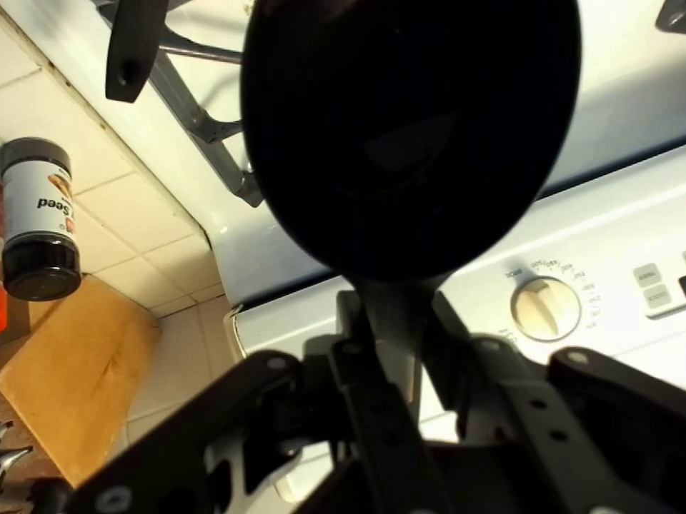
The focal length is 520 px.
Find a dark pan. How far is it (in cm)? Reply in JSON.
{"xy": [410, 242], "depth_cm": 16.0}
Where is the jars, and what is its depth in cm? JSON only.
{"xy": [41, 200], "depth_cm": 34.2}
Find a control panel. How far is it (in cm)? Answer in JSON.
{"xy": [617, 308], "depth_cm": 40.3}
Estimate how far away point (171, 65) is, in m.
0.37
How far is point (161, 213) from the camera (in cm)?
48.0
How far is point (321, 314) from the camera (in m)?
0.44
